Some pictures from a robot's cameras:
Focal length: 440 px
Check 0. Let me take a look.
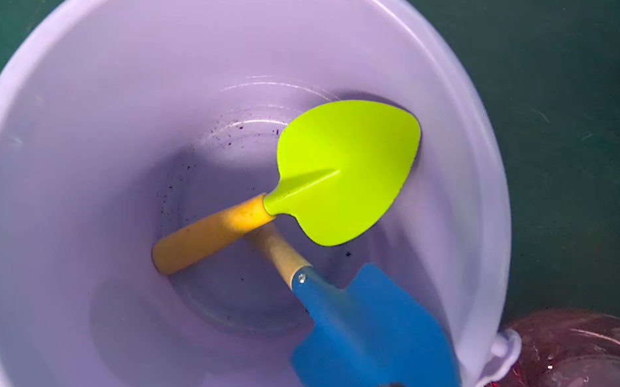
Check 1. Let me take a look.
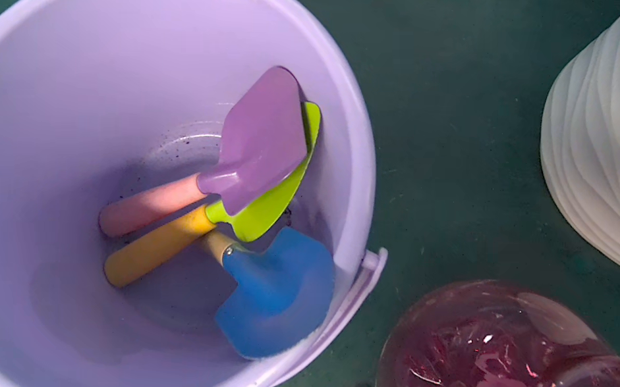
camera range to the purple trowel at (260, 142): 253 millimeters
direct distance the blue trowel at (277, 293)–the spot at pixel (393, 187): 220 millimeters
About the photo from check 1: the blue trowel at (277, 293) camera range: 189 millimeters
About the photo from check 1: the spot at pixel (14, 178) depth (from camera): 236 millimeters
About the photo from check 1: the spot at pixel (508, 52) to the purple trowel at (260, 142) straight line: 289 millimeters
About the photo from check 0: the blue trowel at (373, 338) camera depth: 181 millimeters
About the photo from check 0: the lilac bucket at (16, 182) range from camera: 176 millimeters
